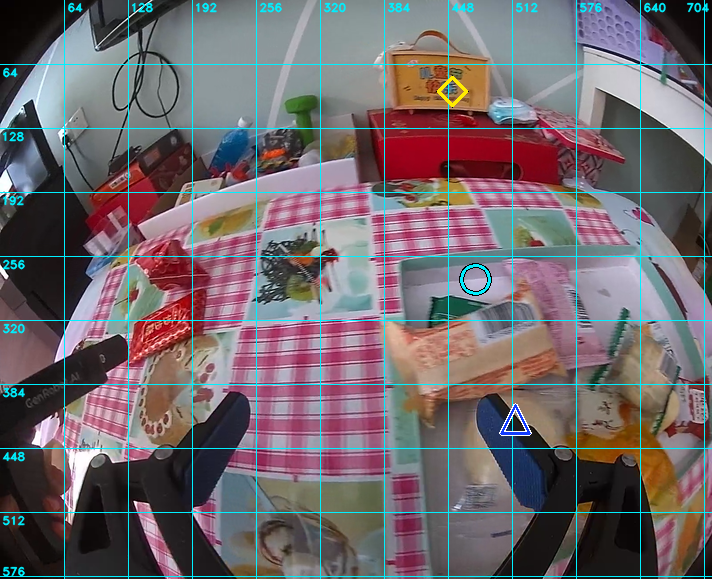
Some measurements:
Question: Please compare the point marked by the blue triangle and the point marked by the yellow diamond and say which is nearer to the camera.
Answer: Should be the point marked by the blue triangle.

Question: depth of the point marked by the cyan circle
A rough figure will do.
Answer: It's 0.22 m away.

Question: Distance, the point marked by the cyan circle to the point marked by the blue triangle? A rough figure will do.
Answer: I get 0.17 m.

